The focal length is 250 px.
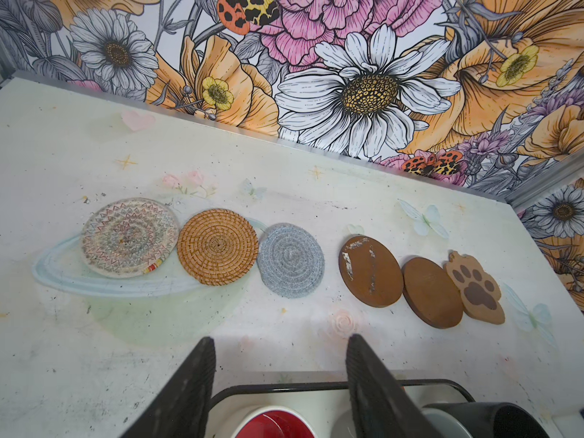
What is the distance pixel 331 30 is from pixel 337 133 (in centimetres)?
19.0

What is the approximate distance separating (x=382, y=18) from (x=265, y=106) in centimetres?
23.6

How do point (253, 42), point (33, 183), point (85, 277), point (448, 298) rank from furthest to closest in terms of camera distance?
1. point (448, 298)
2. point (253, 42)
3. point (33, 183)
4. point (85, 277)

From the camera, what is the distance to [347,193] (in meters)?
0.497

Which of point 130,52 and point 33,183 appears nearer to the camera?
point 33,183

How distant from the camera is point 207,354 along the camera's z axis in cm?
8.6

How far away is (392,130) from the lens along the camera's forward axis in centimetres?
54.1

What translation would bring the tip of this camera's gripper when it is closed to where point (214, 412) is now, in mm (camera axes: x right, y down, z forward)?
(-69, 123, 140)

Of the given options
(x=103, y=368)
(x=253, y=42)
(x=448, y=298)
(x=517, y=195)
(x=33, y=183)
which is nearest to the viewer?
(x=103, y=368)

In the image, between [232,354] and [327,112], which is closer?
[232,354]

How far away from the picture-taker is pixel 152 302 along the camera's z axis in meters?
0.279

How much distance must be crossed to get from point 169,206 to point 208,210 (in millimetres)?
55

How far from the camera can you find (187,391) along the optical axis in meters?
0.069

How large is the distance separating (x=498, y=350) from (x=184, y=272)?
49.7cm

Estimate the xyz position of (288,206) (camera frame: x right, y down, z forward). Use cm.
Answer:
(-0.8, -2.2, 42.5)

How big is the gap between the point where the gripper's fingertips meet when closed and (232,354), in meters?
0.217

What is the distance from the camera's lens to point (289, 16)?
0.370m

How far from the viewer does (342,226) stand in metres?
0.443

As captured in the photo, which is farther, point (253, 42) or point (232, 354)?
point (253, 42)

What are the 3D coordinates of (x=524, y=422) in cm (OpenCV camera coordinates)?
(22.7, 18.6, 25.7)

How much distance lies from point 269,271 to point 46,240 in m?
0.265

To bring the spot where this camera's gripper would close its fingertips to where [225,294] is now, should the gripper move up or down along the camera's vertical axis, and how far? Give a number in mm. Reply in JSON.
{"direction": "down", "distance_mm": 41}

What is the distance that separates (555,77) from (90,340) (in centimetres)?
81.0

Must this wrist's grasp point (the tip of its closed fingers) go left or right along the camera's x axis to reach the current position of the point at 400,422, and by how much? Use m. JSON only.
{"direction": "right", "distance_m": 0.030}

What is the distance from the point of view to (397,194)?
54.8cm

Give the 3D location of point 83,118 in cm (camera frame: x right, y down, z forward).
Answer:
(-33.4, -15.0, 37.6)

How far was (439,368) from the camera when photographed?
14.23 inches
